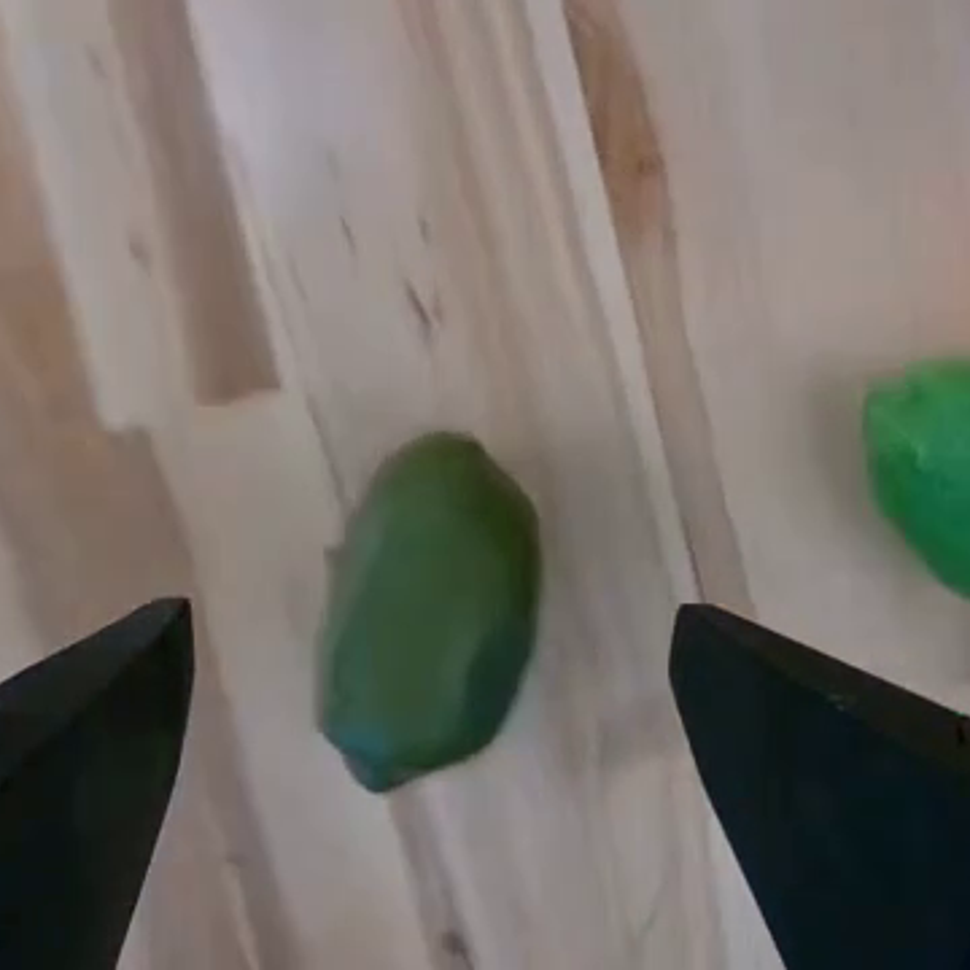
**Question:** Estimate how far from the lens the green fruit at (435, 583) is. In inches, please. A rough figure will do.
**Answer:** 7 inches.

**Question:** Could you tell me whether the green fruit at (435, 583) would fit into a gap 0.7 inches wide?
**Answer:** No.

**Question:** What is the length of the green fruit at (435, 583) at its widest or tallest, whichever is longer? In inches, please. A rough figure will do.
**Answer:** 3 inches.

